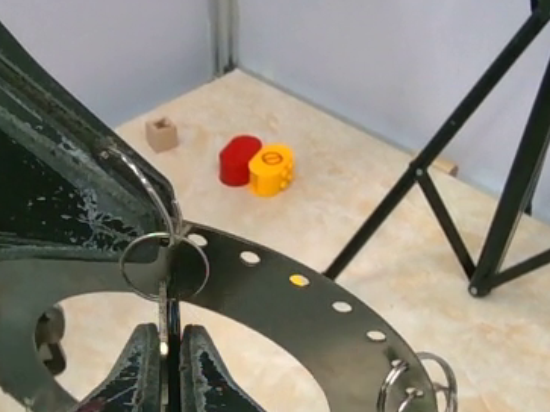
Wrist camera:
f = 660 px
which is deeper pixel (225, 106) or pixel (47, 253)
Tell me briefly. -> Looks like pixel (225, 106).
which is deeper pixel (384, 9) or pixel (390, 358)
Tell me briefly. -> Looks like pixel (384, 9).
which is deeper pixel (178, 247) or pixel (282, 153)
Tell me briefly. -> Looks like pixel (282, 153).
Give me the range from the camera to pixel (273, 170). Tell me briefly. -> 744 millimetres from the camera.
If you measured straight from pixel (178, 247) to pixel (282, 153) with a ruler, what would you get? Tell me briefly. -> The distance is about 629 millimetres.
